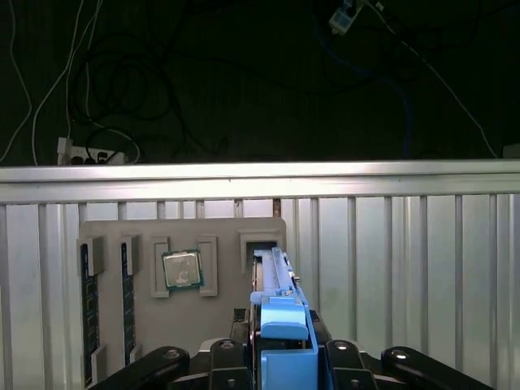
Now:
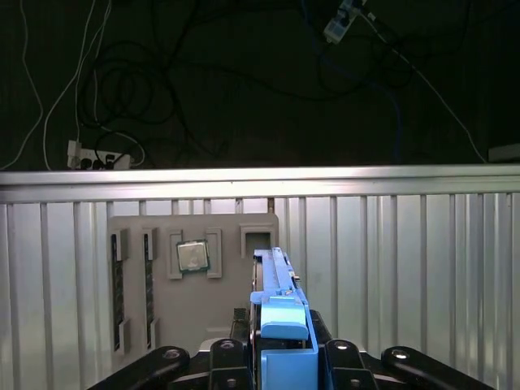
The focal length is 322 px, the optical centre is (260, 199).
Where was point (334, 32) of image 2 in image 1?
[340, 23]
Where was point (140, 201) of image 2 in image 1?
[120, 203]
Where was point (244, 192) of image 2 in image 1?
[245, 192]
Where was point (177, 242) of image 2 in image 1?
[163, 253]
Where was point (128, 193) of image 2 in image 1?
[105, 193]
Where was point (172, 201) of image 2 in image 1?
[158, 202]
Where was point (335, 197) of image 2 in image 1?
[354, 197]
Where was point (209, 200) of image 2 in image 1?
[202, 201]
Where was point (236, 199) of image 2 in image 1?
[235, 200]
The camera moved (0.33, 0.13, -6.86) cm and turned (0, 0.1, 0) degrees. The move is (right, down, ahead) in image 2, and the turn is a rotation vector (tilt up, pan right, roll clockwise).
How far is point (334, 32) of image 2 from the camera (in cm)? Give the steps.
Same point in image 1: (340, 23)
Lens distortion: small
Without the rotation = (340, 23) rotated by (0, -0.1, 0) degrees = (339, 23)
Shift in y = 23 - 32 = -9 px, too small to triangulate
Depth ≈ 124.5 cm
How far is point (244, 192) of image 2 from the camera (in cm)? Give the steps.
Same point in image 1: (245, 192)
Lens distortion: small
Without the rotation = (245, 192) rotated by (0, -0.1, 0) degrees = (244, 192)
Shift in x = 244 - 244 = 0 px, too small to triangulate
Depth ≈ 40.4 cm
